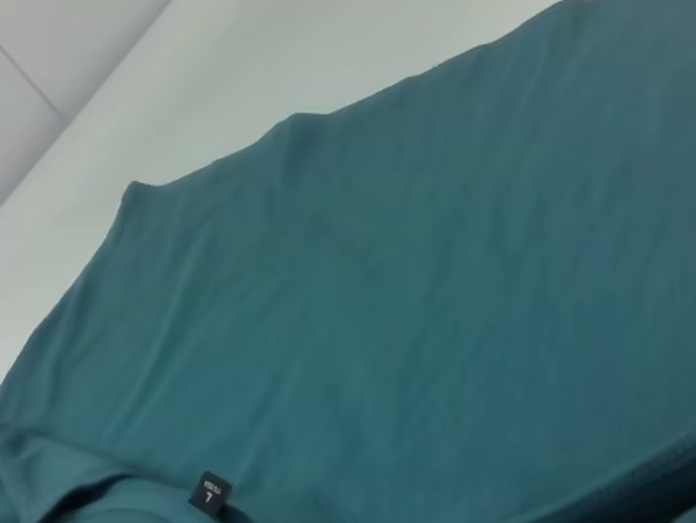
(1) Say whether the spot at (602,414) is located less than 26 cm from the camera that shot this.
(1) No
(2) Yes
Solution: 1
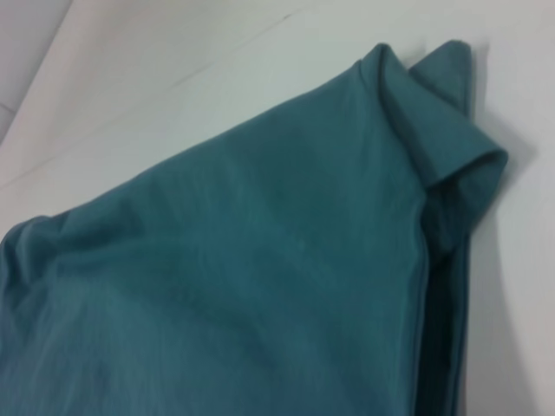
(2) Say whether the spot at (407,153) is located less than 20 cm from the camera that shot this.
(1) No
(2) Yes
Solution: 1
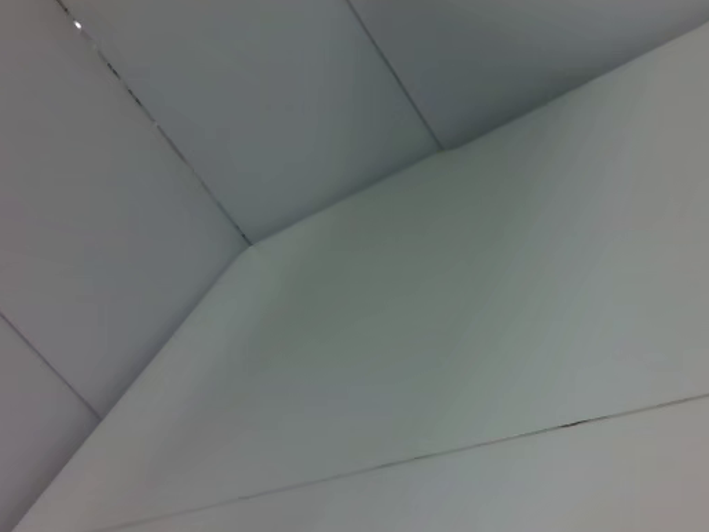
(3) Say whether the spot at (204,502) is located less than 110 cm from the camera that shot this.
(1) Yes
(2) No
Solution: 1
